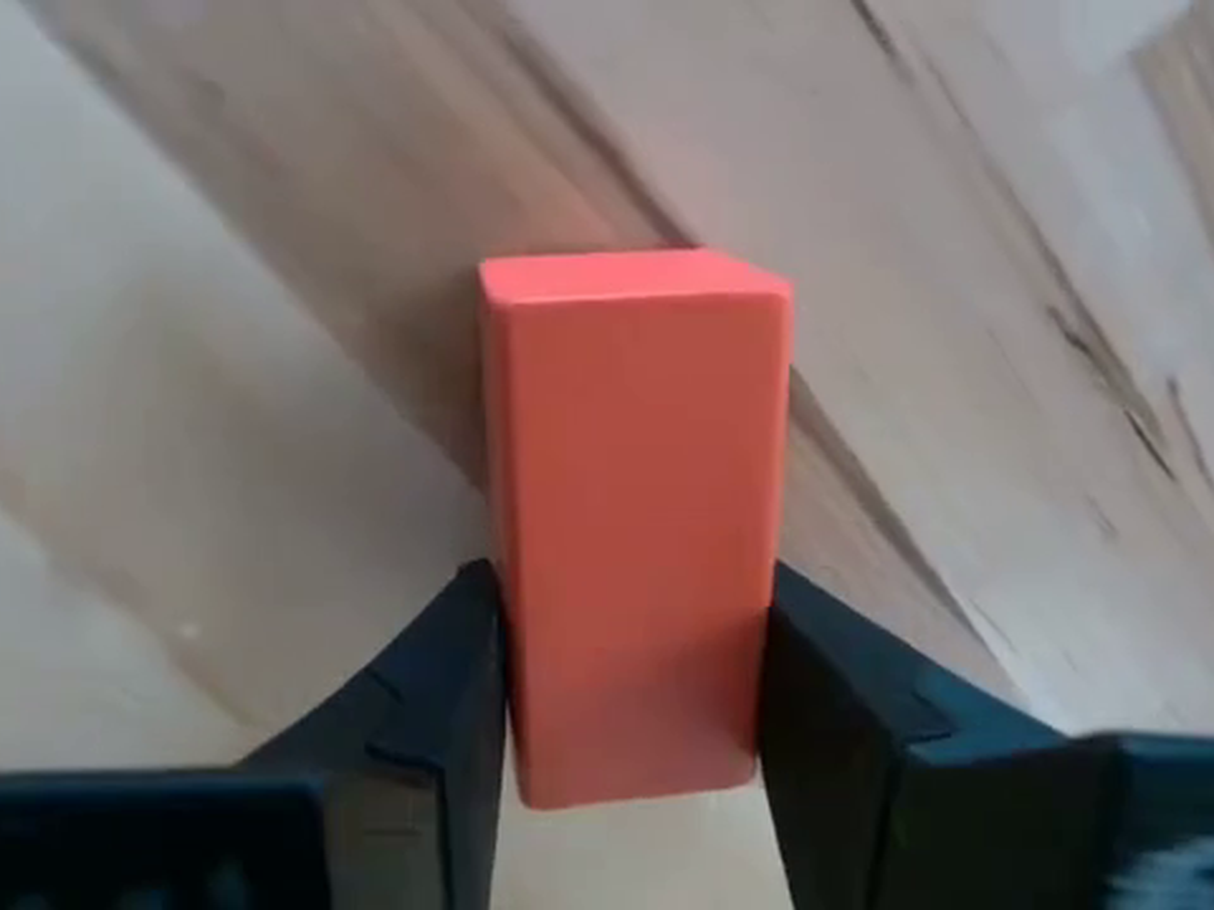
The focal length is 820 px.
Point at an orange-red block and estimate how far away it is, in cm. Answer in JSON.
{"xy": [636, 337], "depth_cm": 7.6}
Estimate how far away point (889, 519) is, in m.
0.125
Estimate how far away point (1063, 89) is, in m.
0.105
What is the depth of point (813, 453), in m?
0.119
